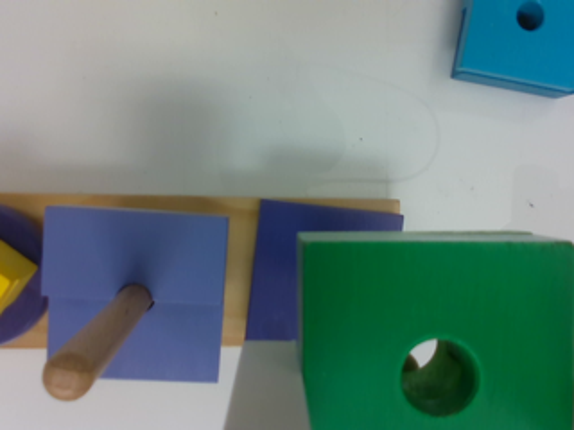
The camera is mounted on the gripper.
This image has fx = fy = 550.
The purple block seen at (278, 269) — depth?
It's 0.299 m away.

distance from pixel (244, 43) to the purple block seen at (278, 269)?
Straight line: 0.133 m.

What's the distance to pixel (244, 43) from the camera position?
The depth is 0.322 m.

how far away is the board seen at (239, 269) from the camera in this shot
Close to 0.309 m.

